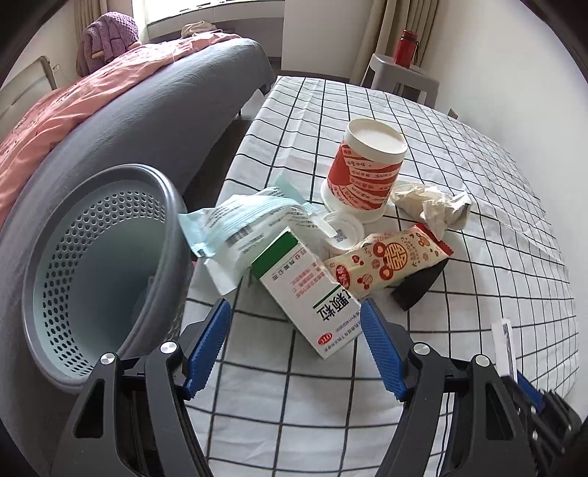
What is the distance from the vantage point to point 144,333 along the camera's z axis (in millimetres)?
124

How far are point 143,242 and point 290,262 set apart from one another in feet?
0.971

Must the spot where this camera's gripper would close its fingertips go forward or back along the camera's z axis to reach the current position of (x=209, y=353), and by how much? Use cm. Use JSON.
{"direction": "back", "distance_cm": 4.9}

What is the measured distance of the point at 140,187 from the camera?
0.223 metres

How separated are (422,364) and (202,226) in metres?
0.161

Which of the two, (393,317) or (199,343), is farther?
(393,317)

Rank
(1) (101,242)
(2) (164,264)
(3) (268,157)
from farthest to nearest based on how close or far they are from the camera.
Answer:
1. (1) (101,242)
2. (3) (268,157)
3. (2) (164,264)

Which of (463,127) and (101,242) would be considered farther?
(463,127)

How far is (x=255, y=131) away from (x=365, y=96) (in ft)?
0.984

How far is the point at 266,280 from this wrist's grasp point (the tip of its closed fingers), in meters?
0.026

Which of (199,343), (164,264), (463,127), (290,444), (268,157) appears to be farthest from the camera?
(463,127)

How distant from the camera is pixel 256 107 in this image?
45.50 inches

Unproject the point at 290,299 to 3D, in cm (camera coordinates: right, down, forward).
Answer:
(-0.3, 3.0, 13.3)

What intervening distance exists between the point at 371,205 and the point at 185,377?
0.188 metres

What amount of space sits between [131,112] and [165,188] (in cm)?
31.4

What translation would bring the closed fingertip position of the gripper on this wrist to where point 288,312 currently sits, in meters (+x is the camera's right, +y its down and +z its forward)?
(-0.004, 0.002, 0.002)

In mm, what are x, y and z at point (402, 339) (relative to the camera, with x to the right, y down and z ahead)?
(43, 35, 78)

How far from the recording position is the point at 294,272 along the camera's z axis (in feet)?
0.448

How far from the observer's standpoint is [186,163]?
49.8 centimetres

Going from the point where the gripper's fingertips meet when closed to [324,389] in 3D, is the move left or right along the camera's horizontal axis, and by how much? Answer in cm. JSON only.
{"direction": "right", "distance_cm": 2.1}

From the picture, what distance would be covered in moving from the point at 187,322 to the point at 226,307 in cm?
6.0

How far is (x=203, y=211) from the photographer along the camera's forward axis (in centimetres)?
16.8

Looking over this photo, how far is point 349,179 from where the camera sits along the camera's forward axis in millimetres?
178

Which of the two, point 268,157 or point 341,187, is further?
point 268,157

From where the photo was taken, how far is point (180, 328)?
0.146 m

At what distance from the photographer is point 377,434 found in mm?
118

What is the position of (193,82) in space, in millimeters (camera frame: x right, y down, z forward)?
(-265, -440, 424)
